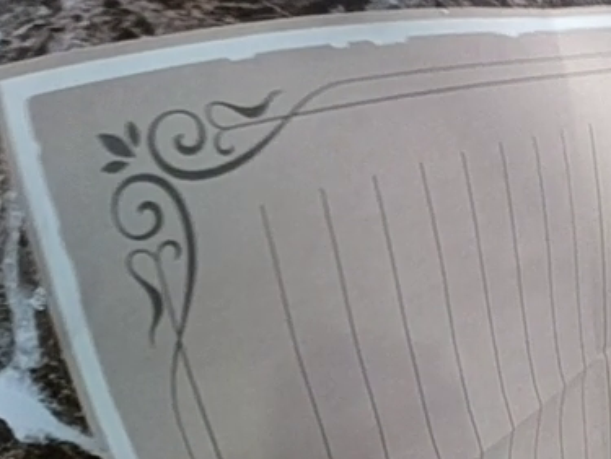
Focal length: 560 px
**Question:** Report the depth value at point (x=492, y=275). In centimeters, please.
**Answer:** 12.5 cm

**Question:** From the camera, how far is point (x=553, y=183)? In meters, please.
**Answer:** 0.132 m

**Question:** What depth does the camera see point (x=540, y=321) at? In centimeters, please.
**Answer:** 13.2 cm

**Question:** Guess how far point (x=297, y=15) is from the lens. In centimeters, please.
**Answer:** 11.9 cm

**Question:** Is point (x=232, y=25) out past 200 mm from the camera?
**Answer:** no

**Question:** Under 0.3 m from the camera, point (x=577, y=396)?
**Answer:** yes

